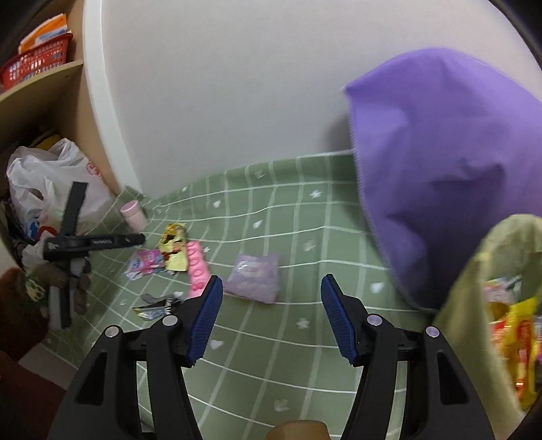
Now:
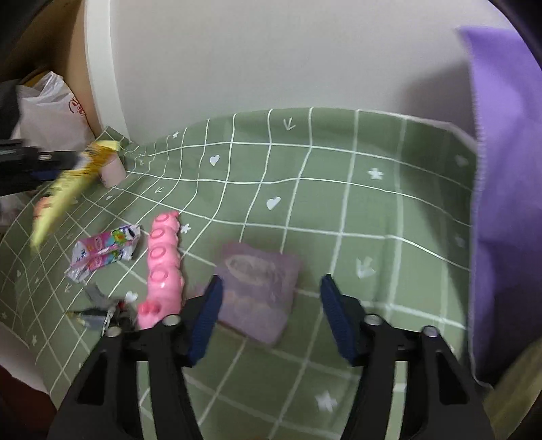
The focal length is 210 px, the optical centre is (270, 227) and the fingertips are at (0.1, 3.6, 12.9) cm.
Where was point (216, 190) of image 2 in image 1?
[221, 223]
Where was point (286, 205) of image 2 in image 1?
[265, 224]
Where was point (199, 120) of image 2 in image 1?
[200, 177]
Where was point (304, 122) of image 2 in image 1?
[267, 171]
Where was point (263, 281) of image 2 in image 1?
[261, 273]
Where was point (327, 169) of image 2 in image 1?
[287, 197]
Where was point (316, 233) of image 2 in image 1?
[282, 235]
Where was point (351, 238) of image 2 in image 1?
[301, 233]
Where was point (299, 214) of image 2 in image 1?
[272, 227]
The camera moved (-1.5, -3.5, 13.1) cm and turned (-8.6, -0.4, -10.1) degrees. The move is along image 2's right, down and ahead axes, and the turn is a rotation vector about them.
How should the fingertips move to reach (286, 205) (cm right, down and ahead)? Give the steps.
In image 1: (265, 224)
Lens distortion: small
With the camera's turn undone = (265, 224) rotated by (8.6, 0.4, 10.1) degrees = (270, 192)
Shift in x = 270 − 286 = -16 px
Pixels from centre = 270 − 270 = 0 px
Depth = (focal length × move right − pixels from centre × move ahead) / shift = (210 × (-1.5) − 0 × 13.1) / (-16) = (-315 − 0) / (-16) = -315 / (-16) = 19.7 cm
Right of the camera = (x − centre x) × depth / focal length = (286 − 270) × 19.7 / 210 = 1.5 cm
Down from the camera = (y − centre y) × depth / focal length = (205 − 227) × 19.7 / 210 = -2.1 cm
From the fingertips = (right, down, depth) − fingertips = (1.5, -2.1, 19.7) − (0.1, 3.6, 12.9) = (1.4, -5.7, 6.8) cm
Would the fingertips close on that exact spot? no
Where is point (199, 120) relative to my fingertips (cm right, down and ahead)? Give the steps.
In image 1: (200, 177)
Lens distortion: too large to triangulate
Estimated depth ≈ 26.5 cm
Right of the camera ≈ -10.4 cm
Down from the camera ≈ -15.6 cm
From the fingertips = (right, down, depth) − fingertips = (-10.4, -15.6, 26.5) − (0.1, 3.6, 12.9) = (-10.5, -19.2, 13.6) cm
Would the fingertips close on that exact spot? no
